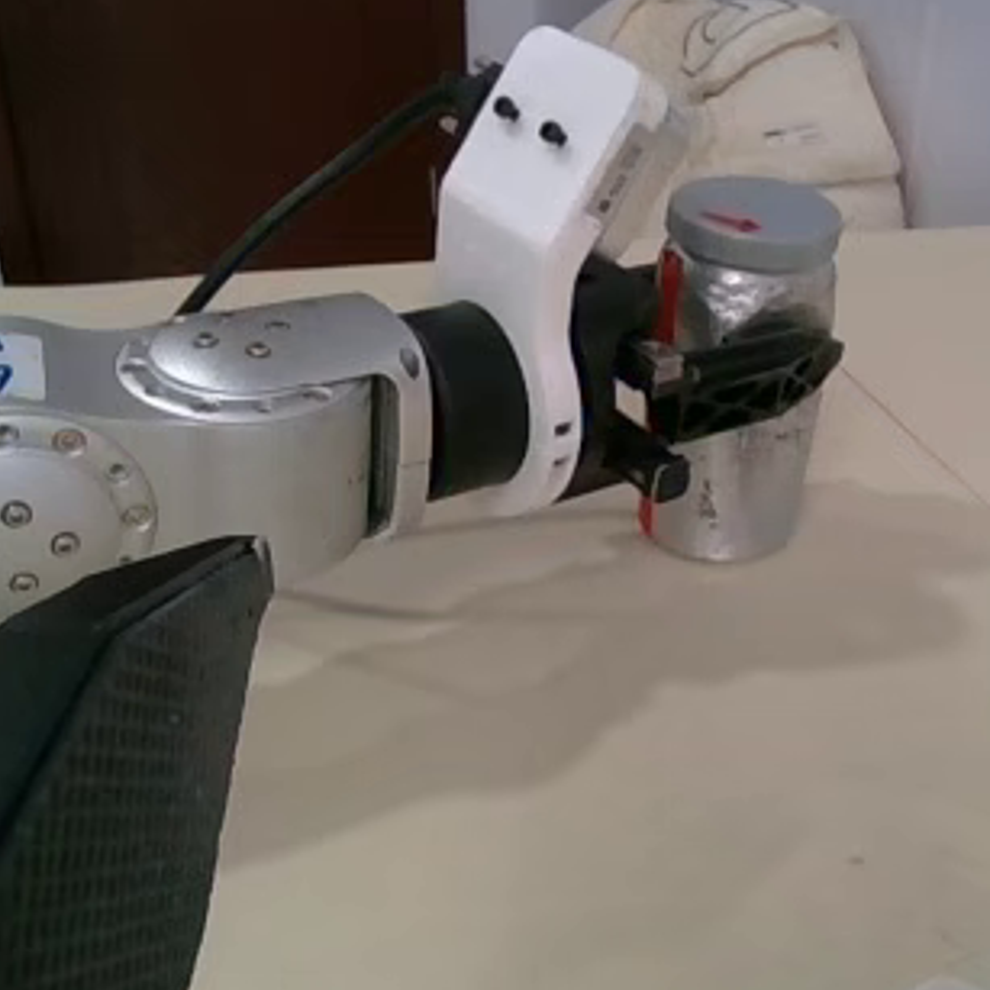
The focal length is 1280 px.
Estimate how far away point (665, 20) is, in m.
1.195
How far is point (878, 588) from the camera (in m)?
0.396
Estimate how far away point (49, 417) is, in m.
0.244
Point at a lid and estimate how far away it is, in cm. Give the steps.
Position in the image: (736, 224)
Endpoints: (669, 225), (840, 225)
Span in pixels = 840 - 669 = 171 px
True span ~ 5.2 cm
Distance from the camera = focal length * true span / span in pixels = 1280 * 5.2 / 171 = 38.9 cm
